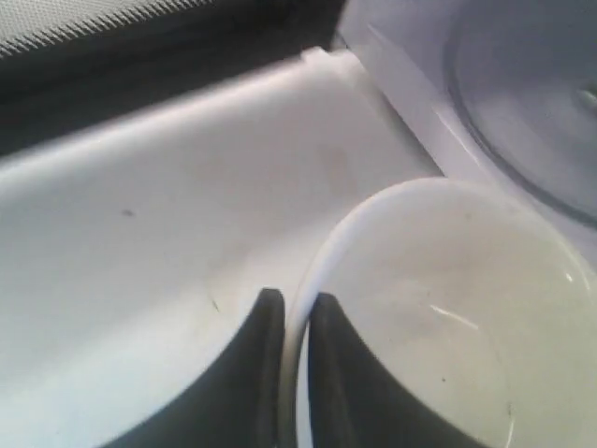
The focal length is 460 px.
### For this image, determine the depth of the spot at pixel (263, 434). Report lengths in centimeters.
6.2 cm.

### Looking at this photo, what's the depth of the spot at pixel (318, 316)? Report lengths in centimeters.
10.2 cm.

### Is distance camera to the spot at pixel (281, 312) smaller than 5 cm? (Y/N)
N.

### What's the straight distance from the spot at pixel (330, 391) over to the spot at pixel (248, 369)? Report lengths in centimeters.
1.5 cm.

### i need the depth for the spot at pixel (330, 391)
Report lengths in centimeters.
7.6 cm.

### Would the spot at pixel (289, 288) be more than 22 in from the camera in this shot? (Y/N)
N.

